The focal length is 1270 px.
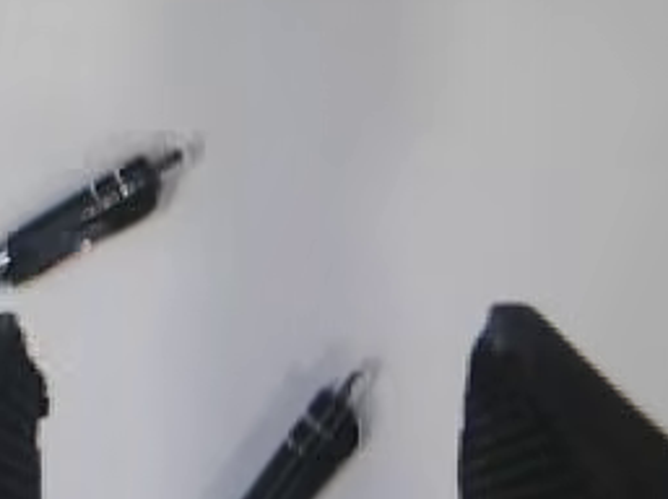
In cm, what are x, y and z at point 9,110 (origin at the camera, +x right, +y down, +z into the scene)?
(-8.9, -3.8, 34.3)

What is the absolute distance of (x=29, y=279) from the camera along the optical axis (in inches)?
13.37

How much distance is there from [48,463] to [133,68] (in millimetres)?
108

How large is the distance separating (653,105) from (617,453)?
0.846ft

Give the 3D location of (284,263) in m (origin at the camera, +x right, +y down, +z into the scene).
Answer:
(-0.013, 0.004, 0.343)

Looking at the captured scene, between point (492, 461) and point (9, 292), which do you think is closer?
point (492, 461)

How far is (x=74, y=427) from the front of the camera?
34.7 cm

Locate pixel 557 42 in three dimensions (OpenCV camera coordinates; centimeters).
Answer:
(5.9, -5.5, 33.8)

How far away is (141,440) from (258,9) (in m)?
0.12

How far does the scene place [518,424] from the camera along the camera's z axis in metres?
0.10

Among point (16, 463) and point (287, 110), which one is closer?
point (16, 463)

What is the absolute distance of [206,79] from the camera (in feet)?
1.12

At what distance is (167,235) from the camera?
1.127 feet

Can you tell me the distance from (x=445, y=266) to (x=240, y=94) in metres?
0.07

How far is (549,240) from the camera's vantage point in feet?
1.12

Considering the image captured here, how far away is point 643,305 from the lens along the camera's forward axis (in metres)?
0.34

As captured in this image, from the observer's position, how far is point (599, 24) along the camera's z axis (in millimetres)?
338

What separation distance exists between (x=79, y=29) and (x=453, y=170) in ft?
0.36

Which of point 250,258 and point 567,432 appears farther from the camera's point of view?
point 250,258

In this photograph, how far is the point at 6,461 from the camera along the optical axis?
10.5cm

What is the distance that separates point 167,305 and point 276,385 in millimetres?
36
